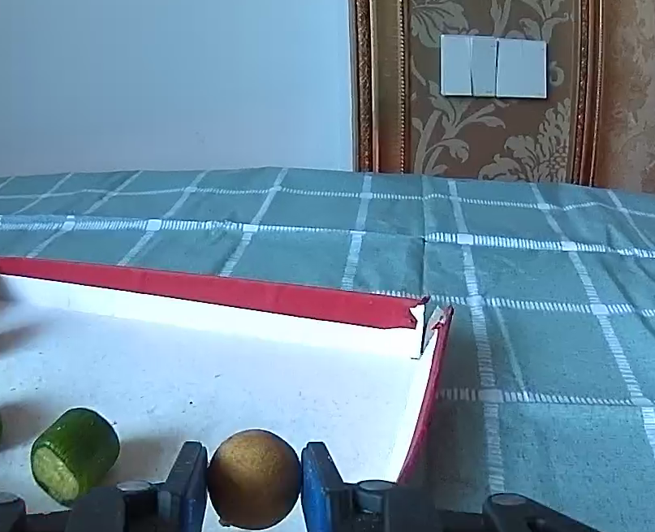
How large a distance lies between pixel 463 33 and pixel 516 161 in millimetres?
214

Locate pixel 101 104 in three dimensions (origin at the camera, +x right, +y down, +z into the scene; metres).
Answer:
(-0.339, -0.252, 0.862)

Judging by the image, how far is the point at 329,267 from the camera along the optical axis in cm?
45.2

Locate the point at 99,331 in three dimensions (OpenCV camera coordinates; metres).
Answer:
(-0.142, 0.040, 0.360)

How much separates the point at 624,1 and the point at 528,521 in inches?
41.67

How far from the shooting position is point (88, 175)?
0.682 m

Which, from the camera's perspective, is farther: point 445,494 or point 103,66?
point 103,66

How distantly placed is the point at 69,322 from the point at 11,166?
25.38 inches

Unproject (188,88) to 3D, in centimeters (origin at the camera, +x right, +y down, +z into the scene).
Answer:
(-20.1, -26.7, 86.6)

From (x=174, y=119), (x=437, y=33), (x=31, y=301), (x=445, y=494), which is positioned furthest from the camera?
(x=174, y=119)

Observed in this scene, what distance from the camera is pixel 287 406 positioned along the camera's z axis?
300 millimetres

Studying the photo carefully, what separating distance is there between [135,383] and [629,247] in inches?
16.36

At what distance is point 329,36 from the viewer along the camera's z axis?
85.0cm

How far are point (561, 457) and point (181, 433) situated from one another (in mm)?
185

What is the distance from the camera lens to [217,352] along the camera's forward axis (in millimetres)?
342

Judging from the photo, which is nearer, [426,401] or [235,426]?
[426,401]

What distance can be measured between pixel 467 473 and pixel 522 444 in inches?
1.41

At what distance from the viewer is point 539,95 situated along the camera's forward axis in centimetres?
87.1

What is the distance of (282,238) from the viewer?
1.652 feet

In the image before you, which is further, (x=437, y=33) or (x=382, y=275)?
(x=437, y=33)

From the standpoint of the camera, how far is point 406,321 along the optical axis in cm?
33.2

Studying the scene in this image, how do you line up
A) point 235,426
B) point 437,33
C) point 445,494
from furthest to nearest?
point 437,33, point 235,426, point 445,494

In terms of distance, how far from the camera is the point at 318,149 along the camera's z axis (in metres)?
0.916
